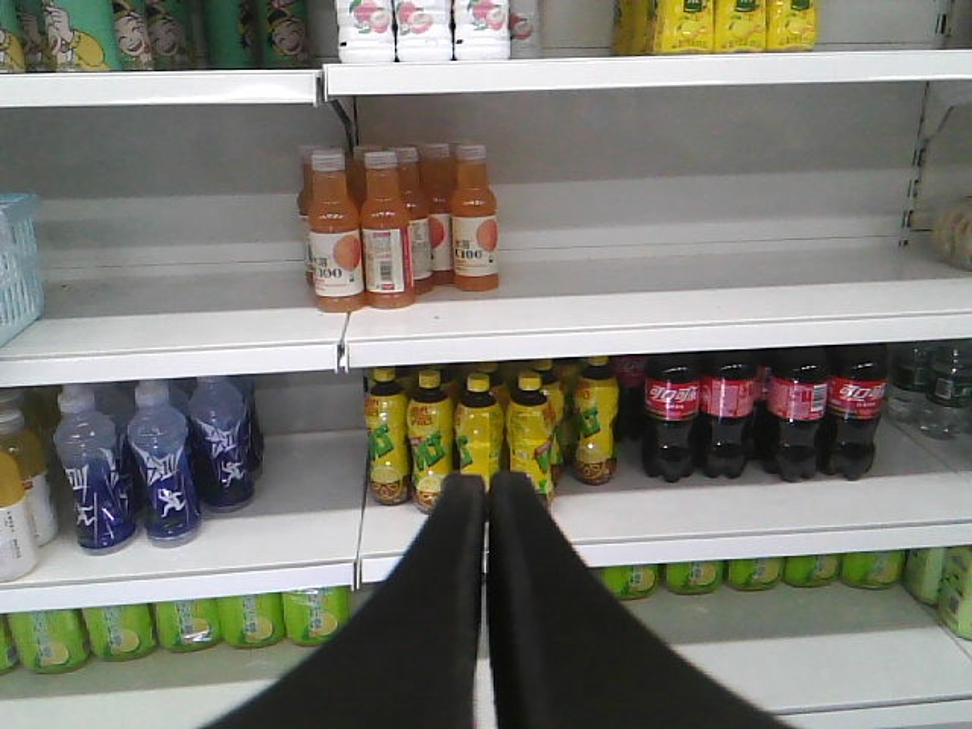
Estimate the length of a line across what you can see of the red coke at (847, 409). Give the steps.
Real span: about 7.3 cm
Edge pixels: (827, 407), (880, 414)
Span in the image = sqrt((880 - 827)^2 + (414 - 407)^2) = 53 px
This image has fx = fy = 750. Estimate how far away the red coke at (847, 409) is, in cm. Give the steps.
Depth = focal length * real span / span in the image = 750 * 7.3 / 53 = 103.3 cm
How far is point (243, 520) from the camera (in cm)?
106.0
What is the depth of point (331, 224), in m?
0.931
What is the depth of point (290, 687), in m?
0.065
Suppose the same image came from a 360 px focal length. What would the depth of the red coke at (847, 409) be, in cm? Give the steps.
Depth = focal length * real span / span in the image = 360 * 7.3 / 53 = 49.6 cm
